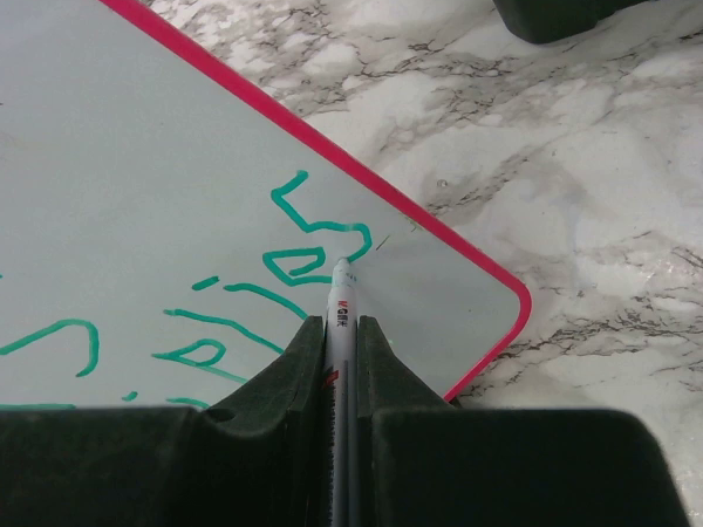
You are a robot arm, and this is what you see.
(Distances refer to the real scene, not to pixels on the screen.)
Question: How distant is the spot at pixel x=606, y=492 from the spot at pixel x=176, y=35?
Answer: The distance is about 14.1 centimeters.

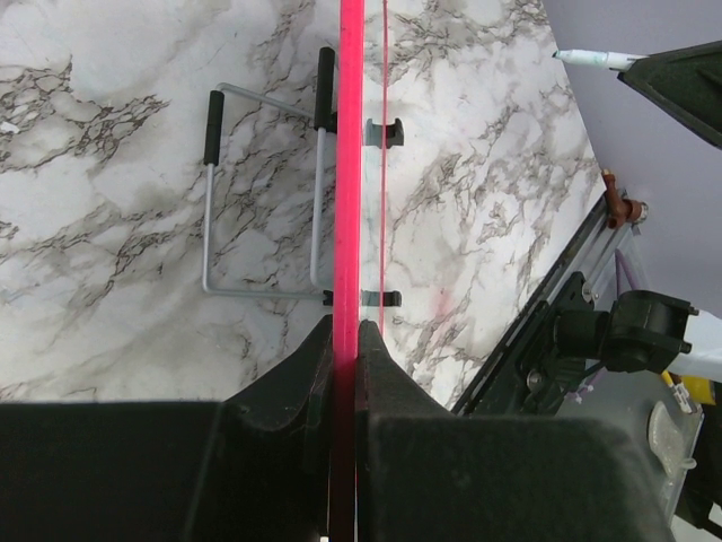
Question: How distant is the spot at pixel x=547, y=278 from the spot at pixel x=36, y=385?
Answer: The distance is about 55.8 centimeters.

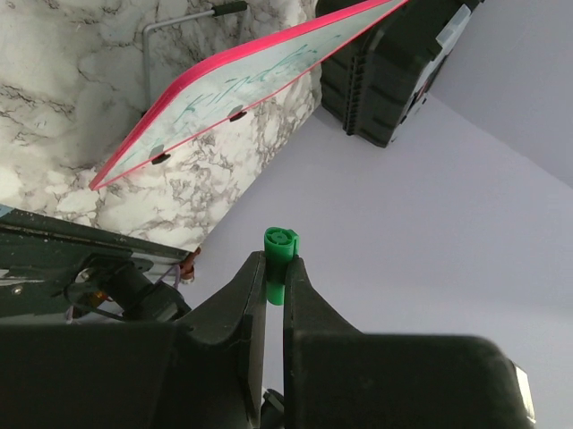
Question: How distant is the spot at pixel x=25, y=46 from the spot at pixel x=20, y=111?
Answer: The distance is about 5.7 centimeters.

